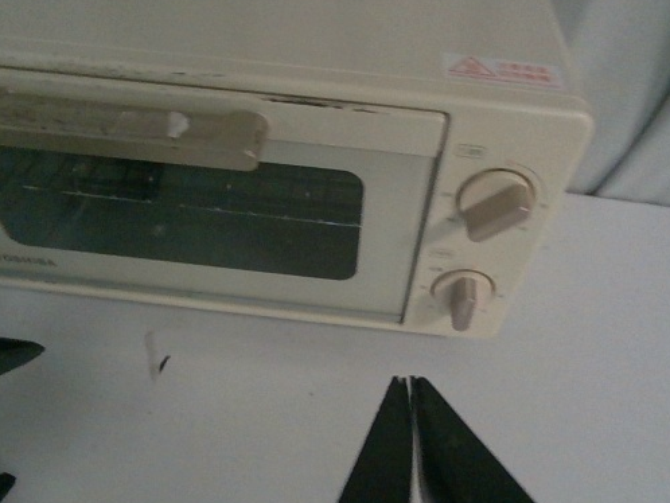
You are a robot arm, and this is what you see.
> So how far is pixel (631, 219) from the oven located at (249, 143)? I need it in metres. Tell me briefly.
They're about 0.404 m apart.
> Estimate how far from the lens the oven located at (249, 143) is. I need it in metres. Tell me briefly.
Roughly 0.227 m from the viewpoint.
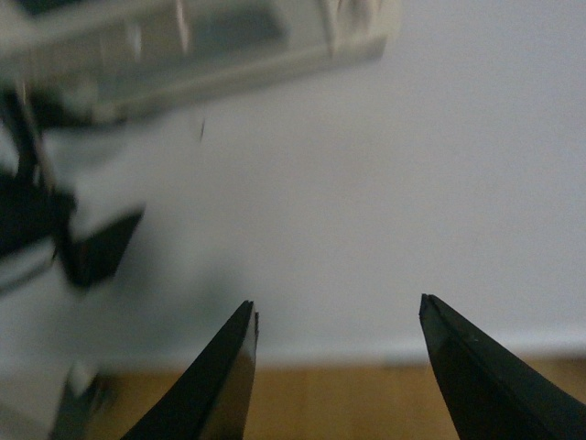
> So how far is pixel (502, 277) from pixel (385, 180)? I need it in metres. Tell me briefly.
They're about 0.128 m apart.
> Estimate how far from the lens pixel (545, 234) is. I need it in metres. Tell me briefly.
Roughly 0.281 m from the viewpoint.
